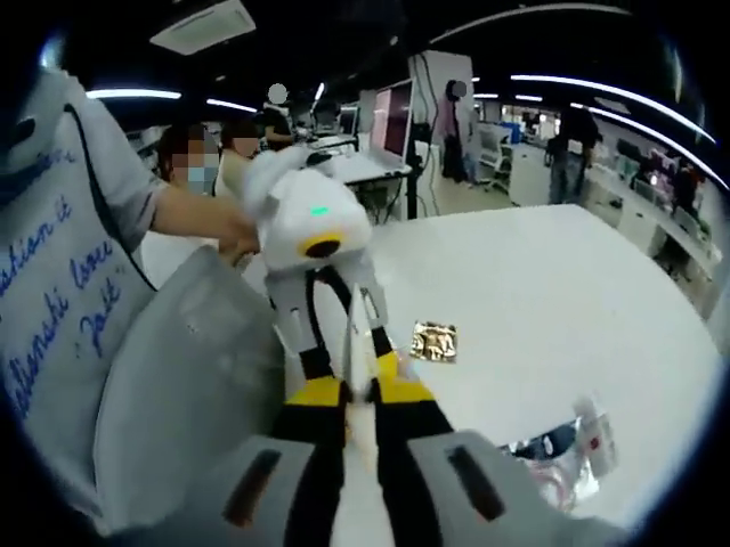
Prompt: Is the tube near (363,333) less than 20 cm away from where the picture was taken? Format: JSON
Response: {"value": true}

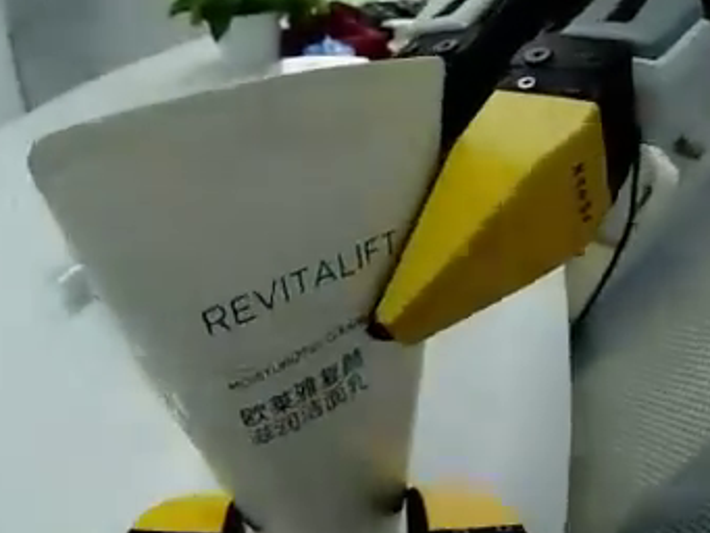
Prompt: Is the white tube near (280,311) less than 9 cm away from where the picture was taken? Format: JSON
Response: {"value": true}

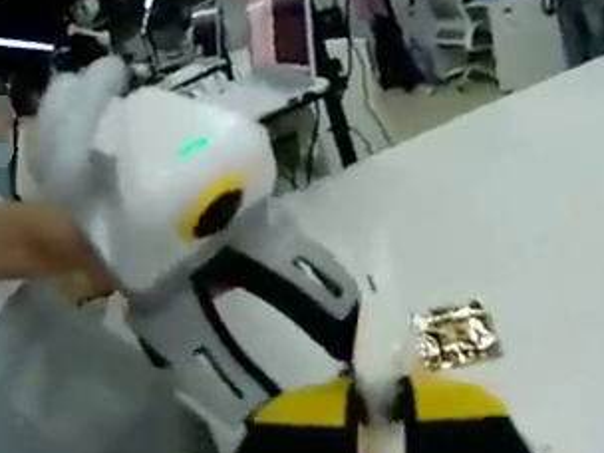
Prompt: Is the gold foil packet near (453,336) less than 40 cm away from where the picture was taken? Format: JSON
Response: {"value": true}

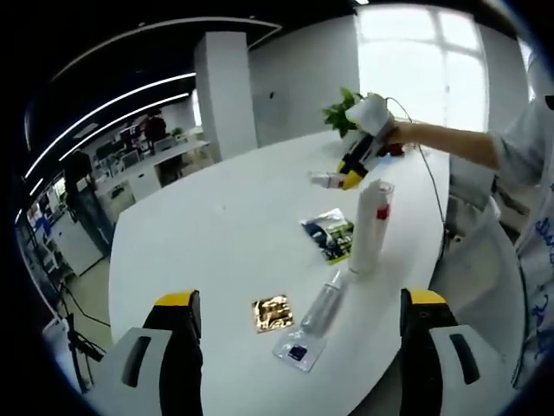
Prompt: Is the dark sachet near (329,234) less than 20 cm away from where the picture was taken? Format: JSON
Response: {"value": false}

